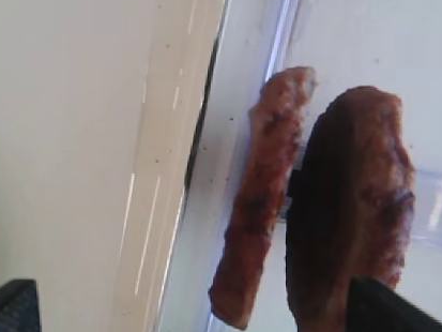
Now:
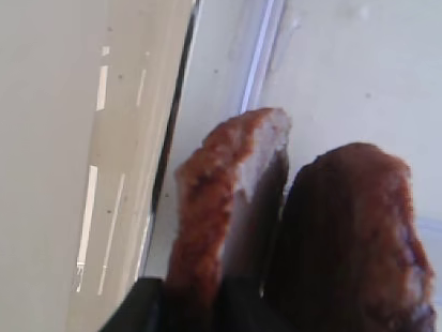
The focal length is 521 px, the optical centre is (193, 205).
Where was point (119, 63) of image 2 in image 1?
[166, 36]
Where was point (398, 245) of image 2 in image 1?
[386, 149]
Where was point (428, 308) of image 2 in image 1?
[408, 193]
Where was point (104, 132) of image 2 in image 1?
[153, 93]
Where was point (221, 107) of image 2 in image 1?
[250, 72]
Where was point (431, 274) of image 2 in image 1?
[412, 171]
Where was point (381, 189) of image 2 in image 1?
[376, 112]
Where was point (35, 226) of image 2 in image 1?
[96, 174]
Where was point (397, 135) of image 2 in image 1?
[403, 95]
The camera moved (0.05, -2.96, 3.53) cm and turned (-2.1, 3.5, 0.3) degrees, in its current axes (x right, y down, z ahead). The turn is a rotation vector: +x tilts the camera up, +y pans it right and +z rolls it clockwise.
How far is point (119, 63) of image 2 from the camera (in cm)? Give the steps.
Match in image 1: (166, 36)
Lens distortion: small
With the camera's turn undone = (166, 36) rotated by (2.1, -3.5, -0.3) degrees = (132, 14)
Shift in y = 14 − 63 = -49 px
Pixels from centre = 14 − 205 = -191 px
Depth = (focal length × move down − pixels from centre × move ahead) / shift = (521 × (-2.96) − (-191) × 3.53) / (-49) = (-1542.16 − (-674.23)) / (-49) = -867.93 / (-49) = 17.7 cm
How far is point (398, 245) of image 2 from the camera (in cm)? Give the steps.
Match in image 1: (386, 149)
Lens distortion: small
With the camera's turn undone = (386, 149) rotated by (2.1, -3.5, -0.3) degrees = (351, 130)
Shift in y = 130 − 245 = -115 px
Pixels from centre = 130 − 205 = -75 px
Depth = (focal length × move down − pixels from centre × move ahead) / shift = (521 × (-2.96) − (-75) × 3.53) / (-115) = (-1542.16 − (-264.75)) / (-115) = -1277.41 / (-115) = 11.1 cm
